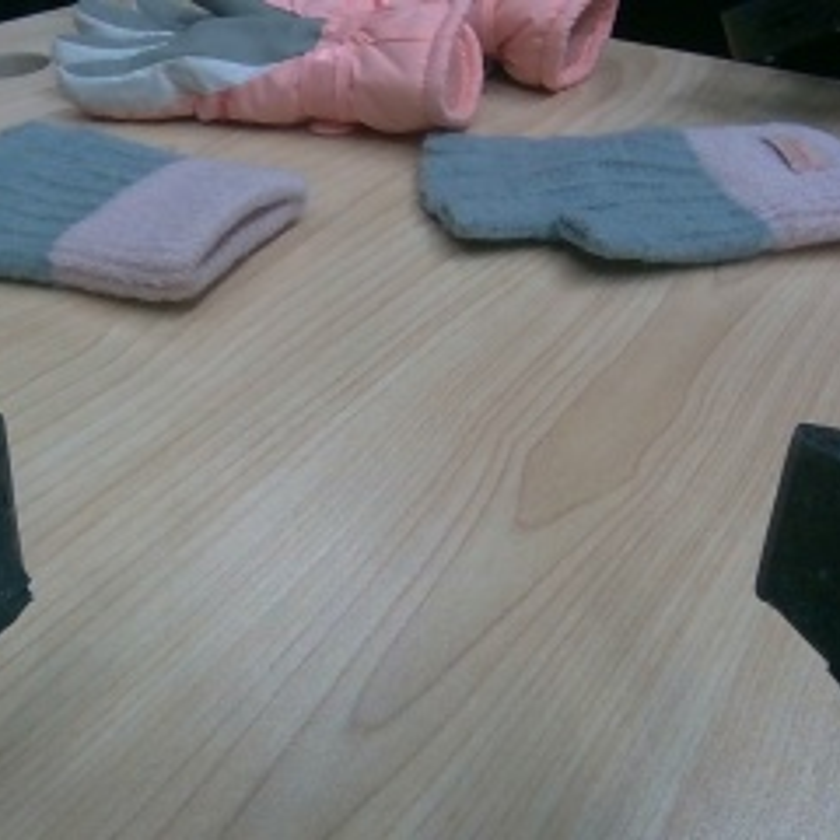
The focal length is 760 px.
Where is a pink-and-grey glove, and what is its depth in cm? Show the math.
Location: (162, 61)
Opposite edges: (57, 66), (481, 66)
Size in the image = 481 - 57 = 424 px
Actual size ≈ 19.3 cm
Distance from the camera = focal length * actual size / size in the image = 760 * 19.3 / 424 = 34.6 cm
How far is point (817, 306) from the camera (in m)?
0.23
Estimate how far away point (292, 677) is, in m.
0.14
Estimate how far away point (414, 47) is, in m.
0.30
